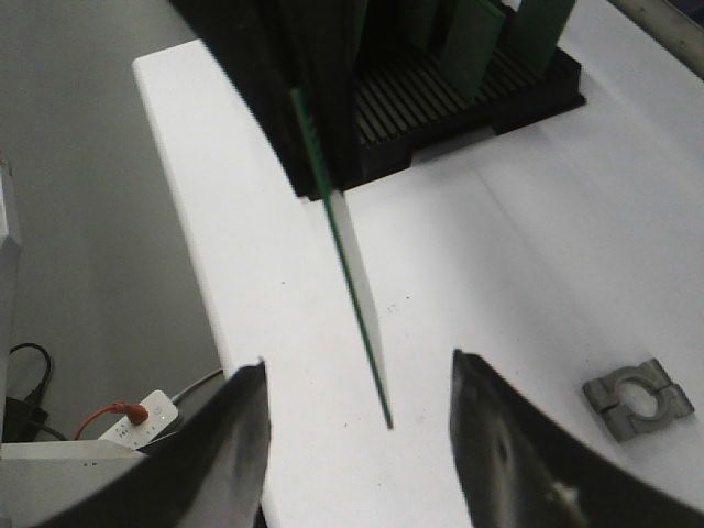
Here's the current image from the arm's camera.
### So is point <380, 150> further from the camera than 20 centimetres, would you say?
yep

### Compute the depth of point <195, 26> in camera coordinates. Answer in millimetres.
115 millimetres, roughly.

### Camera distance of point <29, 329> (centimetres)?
127.1 centimetres or so.

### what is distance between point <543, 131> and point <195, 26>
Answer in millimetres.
Roughly 424 millimetres.

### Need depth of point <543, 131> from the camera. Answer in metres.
The camera is 0.482 metres from point <543, 131>.

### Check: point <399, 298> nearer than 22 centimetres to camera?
nope

